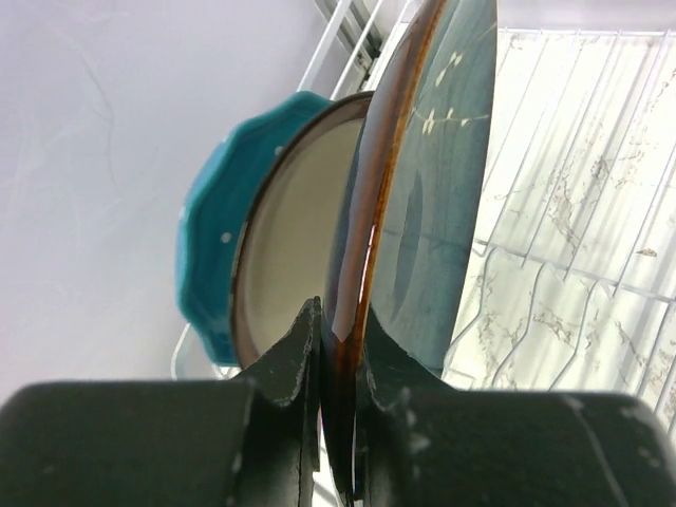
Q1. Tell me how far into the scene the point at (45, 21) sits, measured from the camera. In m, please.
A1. 0.257 metres.

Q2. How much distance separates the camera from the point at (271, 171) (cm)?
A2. 19.2 centimetres.

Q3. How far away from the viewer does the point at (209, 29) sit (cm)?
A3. 34.2 centimetres.

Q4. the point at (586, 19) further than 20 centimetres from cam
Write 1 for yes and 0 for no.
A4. 1

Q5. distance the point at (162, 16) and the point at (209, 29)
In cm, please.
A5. 4.2 centimetres.

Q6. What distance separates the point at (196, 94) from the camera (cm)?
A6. 35.2 centimetres.

